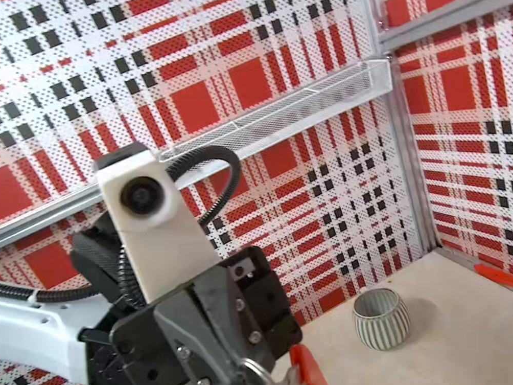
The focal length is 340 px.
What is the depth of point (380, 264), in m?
0.89
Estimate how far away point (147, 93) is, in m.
0.63
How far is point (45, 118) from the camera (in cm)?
59.1
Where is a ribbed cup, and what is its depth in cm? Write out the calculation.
Pixel: (382, 319)
Endpoints: (376, 289), (387, 350)
Size in the image = sqrt((387 - 376)**2 + (350 - 289)**2) = 62 px
True size ~ 10.8 cm
Distance from the camera = focal length * true size / size in the image = 340 * 10.8 / 62 = 59.2 cm
